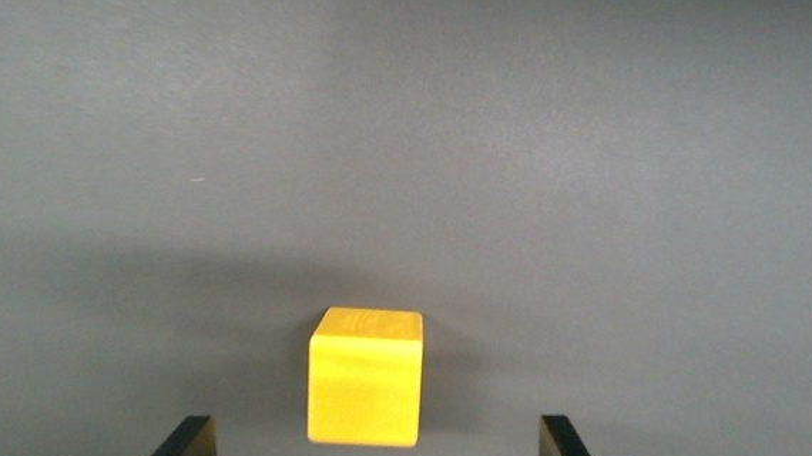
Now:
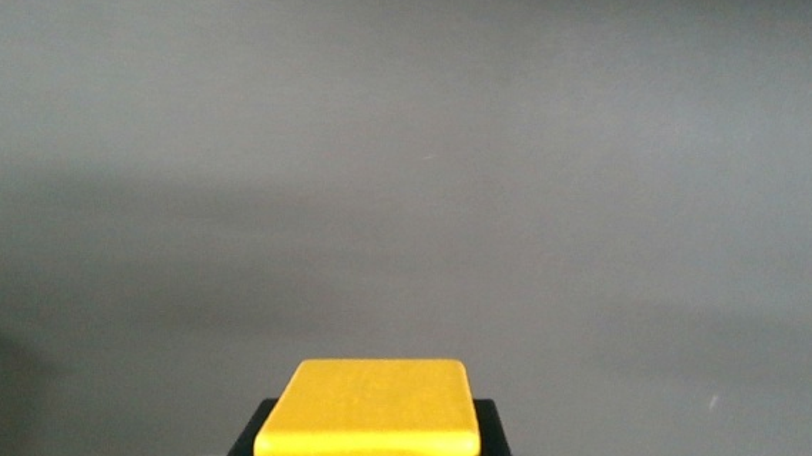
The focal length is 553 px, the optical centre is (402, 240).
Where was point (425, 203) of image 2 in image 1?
[193, 242]
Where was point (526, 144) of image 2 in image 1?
[338, 164]
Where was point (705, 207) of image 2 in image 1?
[595, 267]
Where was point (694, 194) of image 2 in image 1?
[578, 247]
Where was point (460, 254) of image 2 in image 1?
[245, 321]
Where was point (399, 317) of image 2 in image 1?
[156, 412]
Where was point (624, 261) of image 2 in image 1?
[482, 341]
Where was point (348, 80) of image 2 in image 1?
[85, 59]
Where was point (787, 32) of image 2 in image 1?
[692, 28]
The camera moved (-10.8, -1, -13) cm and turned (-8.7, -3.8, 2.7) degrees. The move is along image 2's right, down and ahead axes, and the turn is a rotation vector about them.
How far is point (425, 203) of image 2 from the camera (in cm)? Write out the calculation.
In image 1: (193, 242)
Lens distortion: small
With the camera's turn undone = (193, 242) rotated by (8.7, 3.8, -2.7) degrees = (231, 167)
Shift in x = 231 - 425 = -194 px
Pixels from centre = 231 - 402 = -171 px
Depth = (focal length * move right - pixels from centre * move ahead) / shift = (553 * (-10.8) - (-171) * (-13)) / (-194) = (-5972.4 - 2223) / (-194) = -8195.4 / (-194) = 42.2 cm
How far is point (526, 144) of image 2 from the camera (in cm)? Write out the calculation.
In image 1: (338, 164)
Lens distortion: small
With the camera's turn undone = (338, 164) rotated by (8.7, 3.8, -2.7) degrees = (368, 79)
Shift in x = 368 - 526 = -158 px
Pixels from centre = 368 - 402 = -34 px
Depth = (focal length * move right - pixels from centre * move ahead) / shift = (553 * (-10.8) - (-34) * (-13)) / (-158) = (-5972.4 - 442) / (-158) = -6414.4 / (-158) = 40.6 cm
